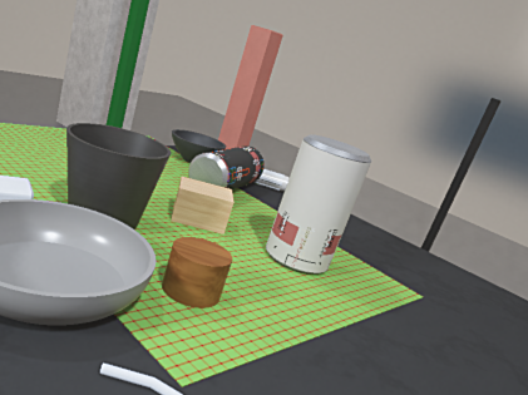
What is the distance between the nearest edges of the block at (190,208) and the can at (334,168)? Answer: 4.5 cm
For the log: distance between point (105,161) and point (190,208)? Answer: 12.3 cm
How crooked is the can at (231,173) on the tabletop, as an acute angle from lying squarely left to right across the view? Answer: 69 deg
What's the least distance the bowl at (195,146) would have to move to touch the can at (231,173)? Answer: 1.6 cm
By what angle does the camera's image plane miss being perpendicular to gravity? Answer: 74 deg
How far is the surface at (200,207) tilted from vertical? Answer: 0 deg
